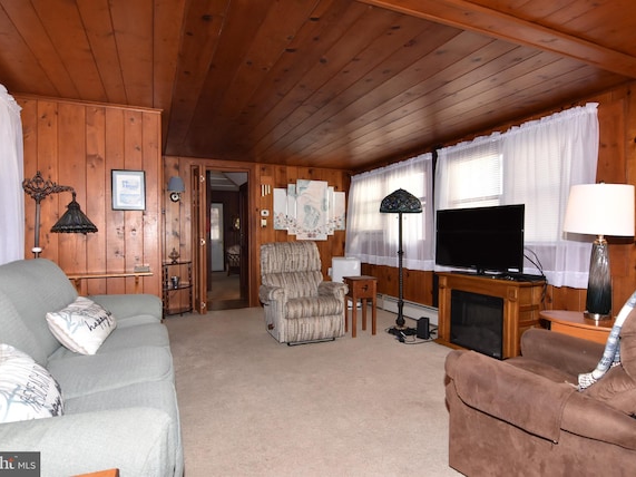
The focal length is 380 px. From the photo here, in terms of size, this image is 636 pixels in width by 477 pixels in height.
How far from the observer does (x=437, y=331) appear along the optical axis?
4221 mm

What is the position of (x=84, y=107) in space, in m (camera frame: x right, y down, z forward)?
(-2.03, -1.14, 3.27)

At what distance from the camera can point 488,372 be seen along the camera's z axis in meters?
1.50

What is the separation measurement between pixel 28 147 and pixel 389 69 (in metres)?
2.97

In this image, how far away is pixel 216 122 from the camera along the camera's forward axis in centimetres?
377

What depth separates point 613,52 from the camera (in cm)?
224

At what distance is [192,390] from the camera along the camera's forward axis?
2737mm

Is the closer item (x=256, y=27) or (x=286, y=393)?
(x=256, y=27)

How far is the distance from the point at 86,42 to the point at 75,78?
26.3 inches

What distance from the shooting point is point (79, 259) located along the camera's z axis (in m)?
3.32

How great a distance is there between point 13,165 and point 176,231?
2796 millimetres

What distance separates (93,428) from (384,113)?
323 centimetres

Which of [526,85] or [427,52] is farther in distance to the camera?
[526,85]

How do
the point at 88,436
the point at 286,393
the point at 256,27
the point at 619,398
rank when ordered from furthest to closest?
the point at 286,393 → the point at 256,27 → the point at 619,398 → the point at 88,436

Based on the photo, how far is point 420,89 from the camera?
2897mm

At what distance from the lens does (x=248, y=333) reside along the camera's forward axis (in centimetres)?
430

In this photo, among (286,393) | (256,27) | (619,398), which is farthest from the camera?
(286,393)

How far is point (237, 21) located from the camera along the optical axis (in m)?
1.99

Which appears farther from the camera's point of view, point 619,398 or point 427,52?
point 427,52

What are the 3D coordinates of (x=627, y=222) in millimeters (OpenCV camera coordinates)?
(1860, -97, 2244)

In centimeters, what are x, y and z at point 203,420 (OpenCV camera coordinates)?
(-70, 111, 230)

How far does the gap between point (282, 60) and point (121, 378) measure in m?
2.04

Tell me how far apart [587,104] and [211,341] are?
4.06 m
